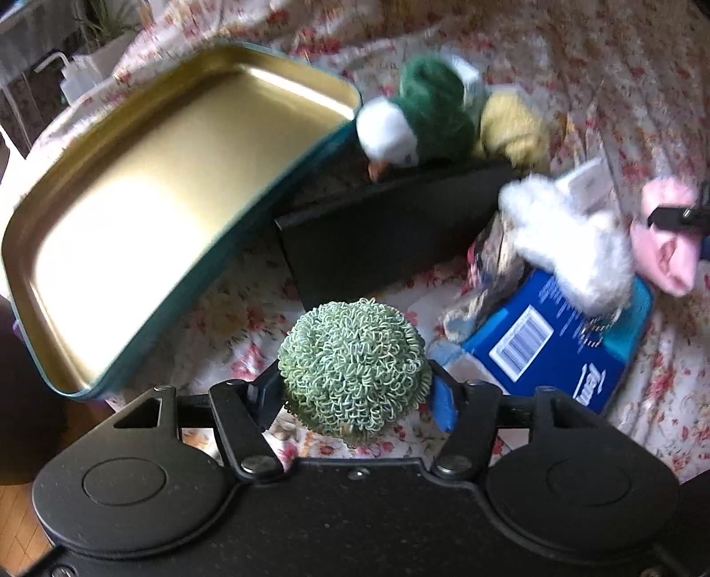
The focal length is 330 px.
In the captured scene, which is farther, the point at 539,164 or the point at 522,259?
the point at 539,164

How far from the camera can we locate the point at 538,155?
0.188 metres

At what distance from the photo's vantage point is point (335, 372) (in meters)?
0.114

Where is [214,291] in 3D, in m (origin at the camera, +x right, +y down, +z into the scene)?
(-0.087, 0.001, 0.187)

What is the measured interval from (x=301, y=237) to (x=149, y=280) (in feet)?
0.357

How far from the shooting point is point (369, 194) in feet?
0.568

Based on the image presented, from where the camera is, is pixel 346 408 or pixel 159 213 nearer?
pixel 346 408

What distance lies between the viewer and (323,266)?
0.591ft

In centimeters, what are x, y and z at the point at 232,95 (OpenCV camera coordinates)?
(-11.4, -17.5, 24.7)

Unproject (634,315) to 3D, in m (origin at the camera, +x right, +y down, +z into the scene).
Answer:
(0.185, 0.018, 0.165)

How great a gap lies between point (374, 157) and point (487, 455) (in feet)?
0.575

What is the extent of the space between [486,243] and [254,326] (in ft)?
0.466

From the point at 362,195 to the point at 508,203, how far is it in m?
0.094

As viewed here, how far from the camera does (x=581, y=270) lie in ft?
0.439

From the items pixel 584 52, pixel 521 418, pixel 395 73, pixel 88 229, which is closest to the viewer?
pixel 521 418

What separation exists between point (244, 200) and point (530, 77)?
34.5 cm

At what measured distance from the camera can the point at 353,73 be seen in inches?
10.60

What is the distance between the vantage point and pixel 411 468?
0.060 meters

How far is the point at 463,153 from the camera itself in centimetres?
20.2

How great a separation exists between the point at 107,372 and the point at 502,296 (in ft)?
0.744

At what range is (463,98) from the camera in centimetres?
19.5

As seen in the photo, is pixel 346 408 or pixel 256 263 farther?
pixel 256 263

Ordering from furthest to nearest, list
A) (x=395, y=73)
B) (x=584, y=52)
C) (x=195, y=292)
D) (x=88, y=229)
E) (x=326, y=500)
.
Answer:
(x=584, y=52)
(x=395, y=73)
(x=88, y=229)
(x=195, y=292)
(x=326, y=500)
